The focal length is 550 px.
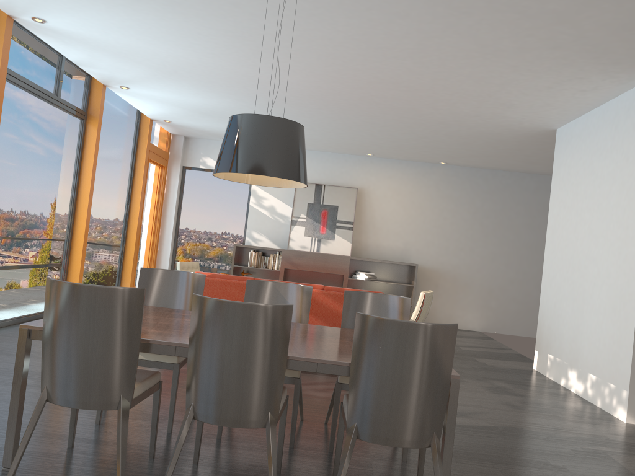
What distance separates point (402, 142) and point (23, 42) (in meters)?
5.62

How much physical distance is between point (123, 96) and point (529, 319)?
825cm

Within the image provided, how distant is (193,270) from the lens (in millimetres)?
8440

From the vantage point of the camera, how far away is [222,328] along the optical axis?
8.03ft

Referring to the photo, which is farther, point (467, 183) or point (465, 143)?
point (467, 183)

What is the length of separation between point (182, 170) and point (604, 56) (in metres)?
8.05

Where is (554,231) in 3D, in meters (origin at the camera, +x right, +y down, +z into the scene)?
(2.99, -0.02, 6.95)

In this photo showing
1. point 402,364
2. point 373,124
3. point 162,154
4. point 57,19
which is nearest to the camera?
point 402,364

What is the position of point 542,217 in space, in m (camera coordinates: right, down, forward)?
(4.36, -0.31, 10.64)

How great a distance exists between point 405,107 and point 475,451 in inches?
177

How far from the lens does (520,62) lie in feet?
16.6

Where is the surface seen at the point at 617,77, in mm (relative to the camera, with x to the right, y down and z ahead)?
(2823, -1461, 5167)

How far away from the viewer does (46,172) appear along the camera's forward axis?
21.9 feet

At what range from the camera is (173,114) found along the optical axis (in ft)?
29.2

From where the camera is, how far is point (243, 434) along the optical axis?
11.6 ft

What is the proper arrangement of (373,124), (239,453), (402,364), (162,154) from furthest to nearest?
(162,154)
(373,124)
(239,453)
(402,364)

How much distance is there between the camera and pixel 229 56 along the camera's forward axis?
577cm

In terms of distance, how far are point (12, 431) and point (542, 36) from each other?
4.54 meters

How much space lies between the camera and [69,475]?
270cm

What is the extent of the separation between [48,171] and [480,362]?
596 cm

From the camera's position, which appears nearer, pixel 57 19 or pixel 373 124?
pixel 57 19

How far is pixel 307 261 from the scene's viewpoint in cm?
1005

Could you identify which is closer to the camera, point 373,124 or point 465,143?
point 373,124
